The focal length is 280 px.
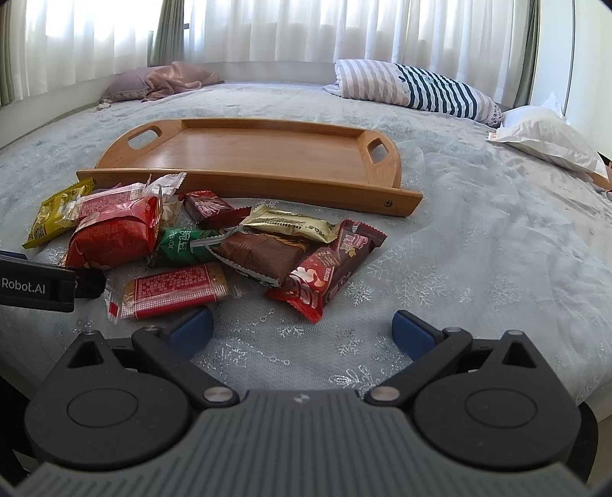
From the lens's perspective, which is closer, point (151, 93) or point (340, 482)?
point (340, 482)

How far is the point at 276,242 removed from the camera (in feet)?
0.597

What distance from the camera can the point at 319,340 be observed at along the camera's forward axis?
136 millimetres

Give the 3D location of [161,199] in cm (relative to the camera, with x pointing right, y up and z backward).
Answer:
(-10.8, 3.3, -19.6)

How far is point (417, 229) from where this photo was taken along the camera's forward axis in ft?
0.771

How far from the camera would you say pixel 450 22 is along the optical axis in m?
1.177

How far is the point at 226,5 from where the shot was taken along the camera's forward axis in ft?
4.145

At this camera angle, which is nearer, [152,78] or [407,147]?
[407,147]

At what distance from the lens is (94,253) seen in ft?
0.478

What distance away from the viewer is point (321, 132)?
0.445 m

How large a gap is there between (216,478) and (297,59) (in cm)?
184.9

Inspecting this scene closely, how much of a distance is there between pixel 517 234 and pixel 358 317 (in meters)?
0.230

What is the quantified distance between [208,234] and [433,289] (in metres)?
0.148

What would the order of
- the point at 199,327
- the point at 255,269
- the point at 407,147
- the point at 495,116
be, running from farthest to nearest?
the point at 495,116 > the point at 407,147 > the point at 255,269 > the point at 199,327

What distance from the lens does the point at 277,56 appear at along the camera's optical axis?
57.67 inches

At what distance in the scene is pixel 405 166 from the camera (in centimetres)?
35.5

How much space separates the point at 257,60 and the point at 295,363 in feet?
6.052

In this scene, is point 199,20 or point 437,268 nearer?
point 437,268

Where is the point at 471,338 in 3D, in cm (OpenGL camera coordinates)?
(5.4, -3.1, -7.7)

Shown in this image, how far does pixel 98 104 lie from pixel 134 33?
0.471 m

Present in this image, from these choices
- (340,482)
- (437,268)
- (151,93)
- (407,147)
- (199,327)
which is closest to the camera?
(340,482)

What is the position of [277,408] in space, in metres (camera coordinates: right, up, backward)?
(-0.006, -0.034, -0.052)

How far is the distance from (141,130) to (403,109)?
99.7 cm
